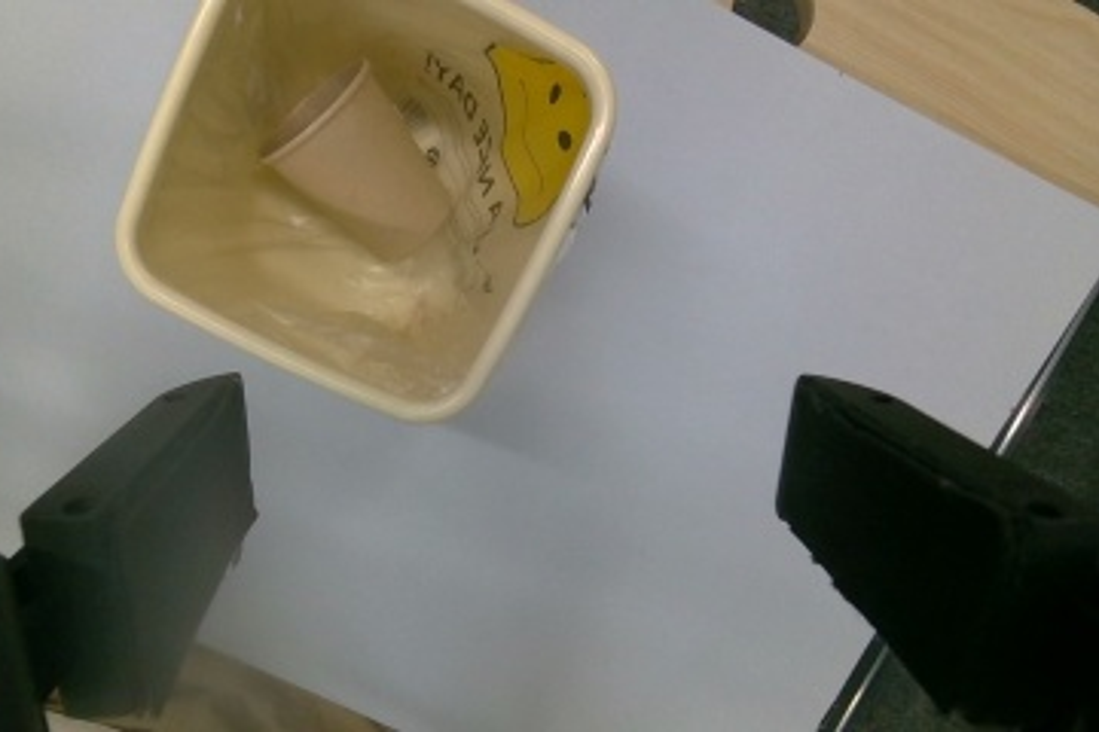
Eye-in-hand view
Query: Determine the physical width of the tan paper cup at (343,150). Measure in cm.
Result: approximately 5.7 cm
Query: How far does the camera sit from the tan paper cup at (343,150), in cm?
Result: approximately 31.3 cm
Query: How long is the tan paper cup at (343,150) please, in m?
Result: approximately 0.103 m
